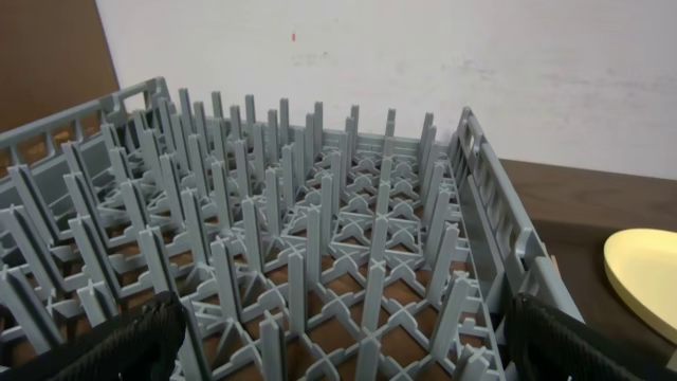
Q: Report the depth value at the spot at pixel column 67, row 64. Measure in centimetres. Tell me briefly.
A: It's roughly 54.2 centimetres from the lens.
Q: Determine whether the spot at pixel column 357, row 280 is located at a distance greater than 10 centimetres from the camera. True or false?
A: True.
Q: How much is the distance from the spot at pixel column 456, row 144 to the spot at pixel column 67, row 64 in centimetres? Tell me briefly.
A: Best guess: 62.2 centimetres.
Q: Depth-wise, how much farther is the spot at pixel column 554, row 66 than the spot at pixel column 370, row 274 in centimetres? Tell me briefly.
A: Something like 28.8 centimetres.
Q: Along the viewing direction, how far away is the spot at pixel column 544, row 94 in centimetres? Tell me briefly.
A: 53.2 centimetres, roughly.
Q: Distance of the spot at pixel column 544, row 94 relative to the spot at pixel column 357, row 280 in centimetres? Tell me briefly.
A: About 43.6 centimetres.
